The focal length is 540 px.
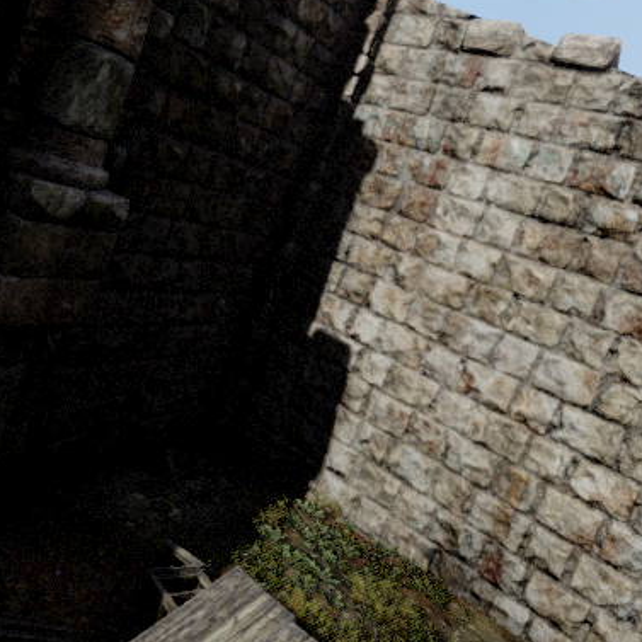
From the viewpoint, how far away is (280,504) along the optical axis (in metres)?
7.79

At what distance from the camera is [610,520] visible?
6855 millimetres

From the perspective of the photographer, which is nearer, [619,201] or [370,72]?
[619,201]

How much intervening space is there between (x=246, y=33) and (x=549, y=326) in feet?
16.5

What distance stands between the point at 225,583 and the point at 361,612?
228 cm

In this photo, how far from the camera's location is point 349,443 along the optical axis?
822 cm

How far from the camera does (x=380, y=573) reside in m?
7.26

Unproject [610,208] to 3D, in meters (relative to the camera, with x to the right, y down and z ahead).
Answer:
(3.28, -1.37, 6.78)

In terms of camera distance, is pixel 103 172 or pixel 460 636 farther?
pixel 460 636

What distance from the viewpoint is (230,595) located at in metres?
4.61

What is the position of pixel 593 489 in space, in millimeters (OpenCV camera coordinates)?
(2936, 1787, 6914)

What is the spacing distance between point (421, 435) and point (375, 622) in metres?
2.48

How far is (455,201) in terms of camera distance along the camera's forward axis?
7.53 m

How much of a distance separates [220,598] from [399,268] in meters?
4.80

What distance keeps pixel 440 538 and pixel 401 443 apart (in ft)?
3.95

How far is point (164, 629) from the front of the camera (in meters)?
4.28

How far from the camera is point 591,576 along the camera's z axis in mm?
6948

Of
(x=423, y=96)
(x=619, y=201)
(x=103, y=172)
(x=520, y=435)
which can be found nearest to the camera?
(x=103, y=172)

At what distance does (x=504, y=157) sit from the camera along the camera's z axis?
726 centimetres

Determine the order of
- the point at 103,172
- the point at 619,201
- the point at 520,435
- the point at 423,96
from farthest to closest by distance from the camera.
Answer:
the point at 423,96, the point at 520,435, the point at 619,201, the point at 103,172

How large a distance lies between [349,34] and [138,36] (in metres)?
4.45

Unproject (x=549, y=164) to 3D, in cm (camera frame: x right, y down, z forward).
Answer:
(276, -199, 705)

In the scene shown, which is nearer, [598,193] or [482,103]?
[598,193]
